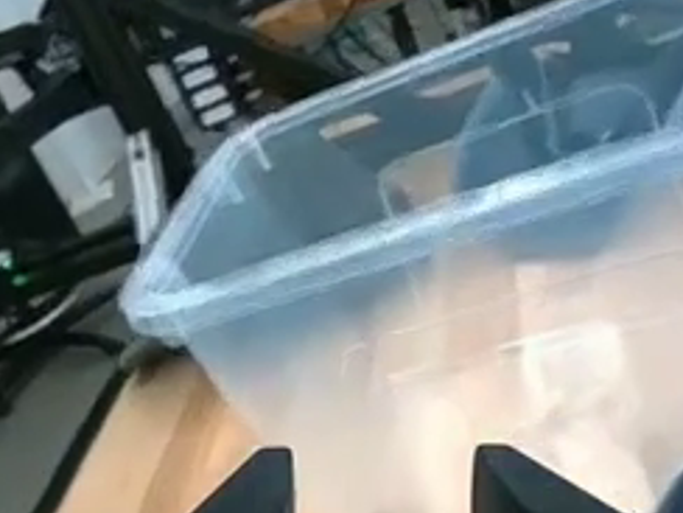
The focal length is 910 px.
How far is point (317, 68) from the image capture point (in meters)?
0.749

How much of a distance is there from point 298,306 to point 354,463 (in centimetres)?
7.2

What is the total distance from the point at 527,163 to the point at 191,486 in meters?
0.236

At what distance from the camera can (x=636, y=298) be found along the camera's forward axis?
0.287m

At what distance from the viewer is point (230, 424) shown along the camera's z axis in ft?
1.676

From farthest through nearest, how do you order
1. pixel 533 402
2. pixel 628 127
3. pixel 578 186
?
pixel 628 127
pixel 533 402
pixel 578 186

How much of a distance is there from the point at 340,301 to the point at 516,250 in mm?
60

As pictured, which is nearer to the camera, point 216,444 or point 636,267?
point 636,267

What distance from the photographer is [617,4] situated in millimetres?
403

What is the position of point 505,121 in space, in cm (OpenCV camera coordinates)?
(7.5, -6.1, 43.5)

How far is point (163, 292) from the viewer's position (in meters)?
0.339

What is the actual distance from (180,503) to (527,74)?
0.268m

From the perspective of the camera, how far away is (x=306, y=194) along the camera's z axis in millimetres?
460

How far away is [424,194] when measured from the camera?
1.504 feet

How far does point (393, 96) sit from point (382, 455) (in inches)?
6.99

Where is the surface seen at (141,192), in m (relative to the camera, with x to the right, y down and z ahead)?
(-0.168, -0.053, 0.771)

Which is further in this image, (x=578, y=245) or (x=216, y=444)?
(x=216, y=444)

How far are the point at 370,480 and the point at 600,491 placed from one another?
8.4 cm

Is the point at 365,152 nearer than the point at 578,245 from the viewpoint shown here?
No

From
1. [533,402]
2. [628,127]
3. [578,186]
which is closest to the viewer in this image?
[578,186]

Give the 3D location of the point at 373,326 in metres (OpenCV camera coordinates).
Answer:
(0.011, 0.024, 0.308)

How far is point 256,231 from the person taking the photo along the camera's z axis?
42.4 cm

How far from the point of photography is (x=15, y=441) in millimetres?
2659
